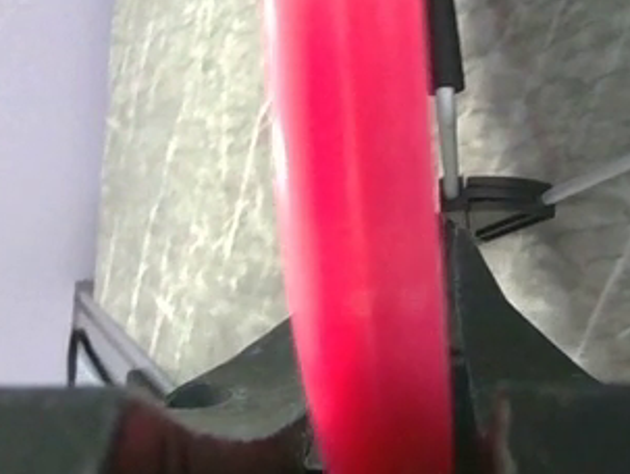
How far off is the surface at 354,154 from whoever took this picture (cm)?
5.3 cm, roughly.
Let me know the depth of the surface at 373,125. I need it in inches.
2.1 in from the camera.
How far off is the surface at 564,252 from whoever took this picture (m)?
Estimated at 0.301 m.
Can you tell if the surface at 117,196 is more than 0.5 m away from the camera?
Yep.
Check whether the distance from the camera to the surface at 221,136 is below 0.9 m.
Yep.
